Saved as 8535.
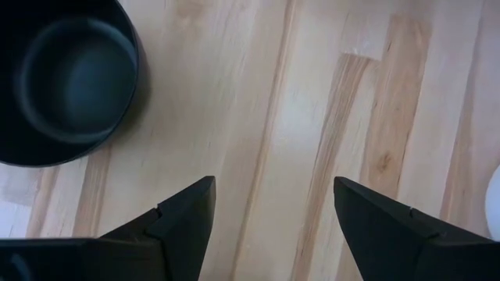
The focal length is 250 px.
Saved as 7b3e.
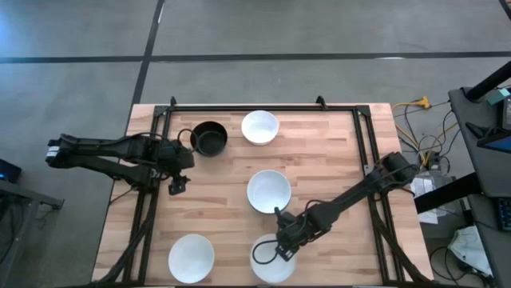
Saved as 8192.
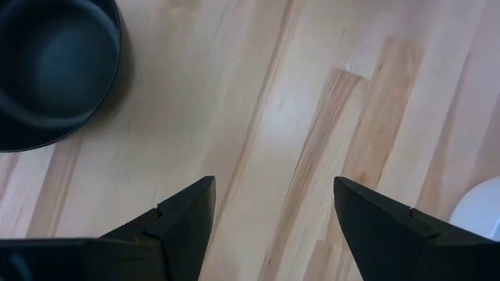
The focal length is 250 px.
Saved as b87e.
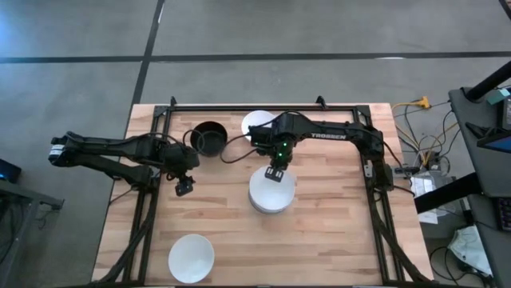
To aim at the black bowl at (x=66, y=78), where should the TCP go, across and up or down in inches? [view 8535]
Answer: 8.2 inches left and 1.2 inches up
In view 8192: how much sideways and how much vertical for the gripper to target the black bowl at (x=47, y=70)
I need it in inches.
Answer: 8.3 inches left and 1.5 inches up
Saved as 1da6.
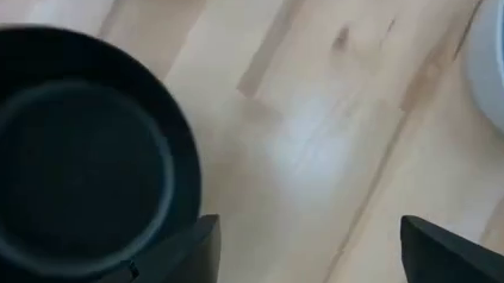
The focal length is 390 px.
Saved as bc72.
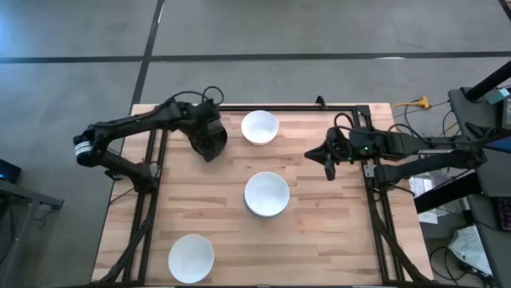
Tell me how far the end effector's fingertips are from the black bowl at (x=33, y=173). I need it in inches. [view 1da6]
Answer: about 8.9 inches
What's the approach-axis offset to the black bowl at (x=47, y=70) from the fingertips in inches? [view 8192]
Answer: about 6.2 inches
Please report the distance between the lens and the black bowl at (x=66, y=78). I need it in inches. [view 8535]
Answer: about 10.5 inches
